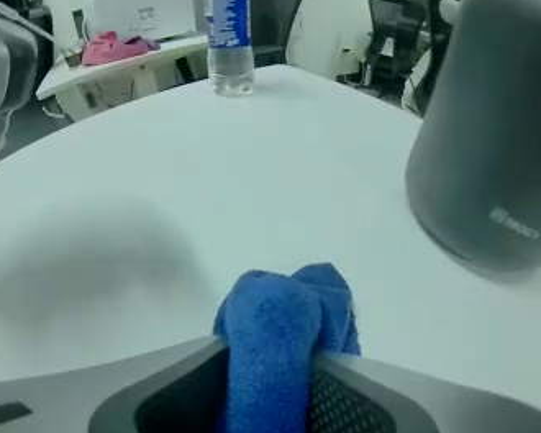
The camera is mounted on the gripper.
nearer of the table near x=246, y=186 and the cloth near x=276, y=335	the cloth
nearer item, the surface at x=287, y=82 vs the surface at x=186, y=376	the surface at x=186, y=376
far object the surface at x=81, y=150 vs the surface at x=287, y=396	the surface at x=81, y=150
